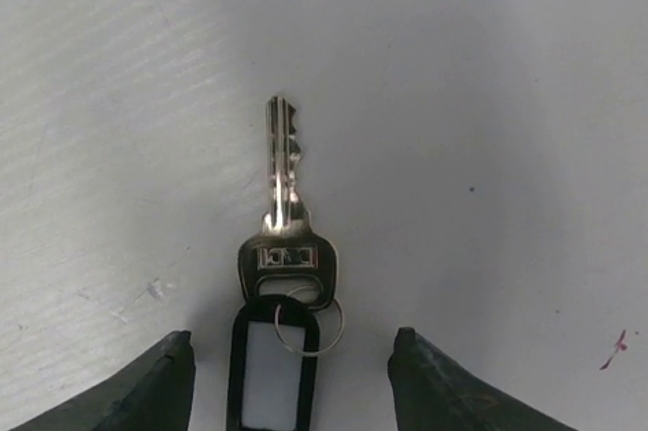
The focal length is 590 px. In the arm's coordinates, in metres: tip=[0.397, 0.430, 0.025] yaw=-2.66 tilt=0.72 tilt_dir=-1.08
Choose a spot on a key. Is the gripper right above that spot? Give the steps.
Key: at (288, 233)
Where the gripper would land: (292, 342)
Offset right in the image ≈ 0.000 m
Offset up in the image ≈ 0.027 m
Image right, in the arm's axes = (cos(yaw), sin(yaw)) = (cos(-2.66), sin(-2.66)) = (-0.886, -0.463)
Image up, in the arm's axes = (-sin(yaw), cos(yaw)) = (0.463, -0.886)
Move = offset right × image right + offset up × image up = 0.000 × (-0.886, -0.463) + 0.027 × (0.463, -0.886) = (0.013, -0.024) m
New position = tip + move = (0.397, 0.430) + (0.013, -0.024) = (0.410, 0.406) m
Length of the move = √(0.013² + (-0.024)²) = 0.027 m
Lined up (within 0.02 m)? 0.027 ≥ 0.02, so no
